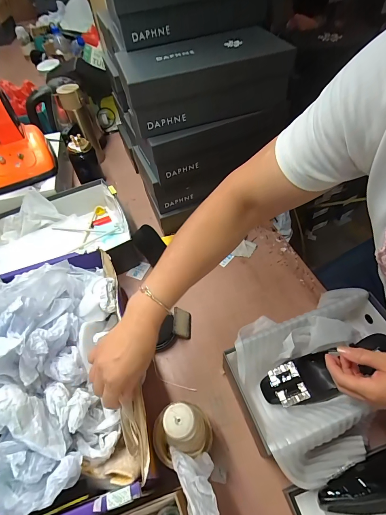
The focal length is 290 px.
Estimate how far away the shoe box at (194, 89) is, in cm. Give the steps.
Edges: (126, 97), (294, 57)
True size ≈ 33.7 cm
Apparent size = √((294 - 126)² + (97 - 57)²) = 173 px
Depth = focal length × true size / apparent size = 290 × 33.7 / 173 = 56.5 cm
